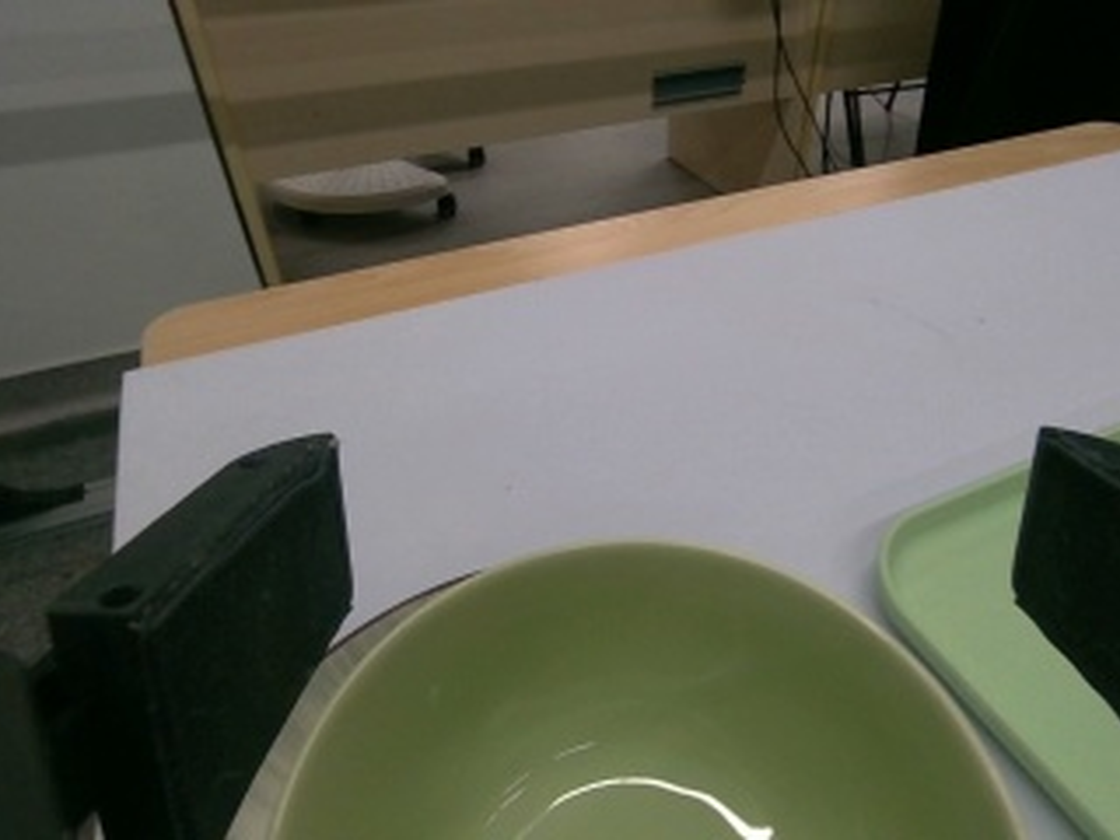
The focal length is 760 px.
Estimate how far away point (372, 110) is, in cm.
125.1
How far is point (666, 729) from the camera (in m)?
0.19
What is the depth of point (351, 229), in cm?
168.1
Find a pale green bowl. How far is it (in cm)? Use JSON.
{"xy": [631, 691], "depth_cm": 18.2}
